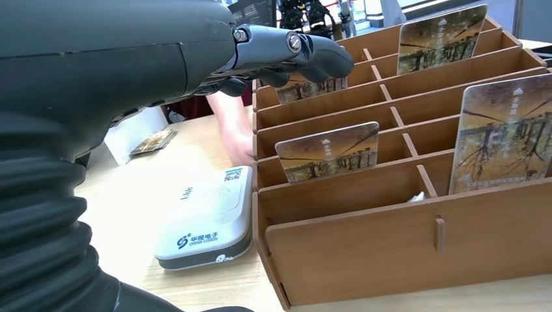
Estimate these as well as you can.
What is the true 3D distance from point (272,98) to point (454,288)?
[A] 16.9 cm
[B] 28.6 cm
[A]
Estimate how far from the lens point (272,98) is.
[A] 4.9 cm
[B] 10.2 cm
[C] 44.2 cm
[D] 21.2 cm
[D]
What distance separates point (454,288) from the camera?
[A] 7.2 cm
[B] 15.9 cm
[B]
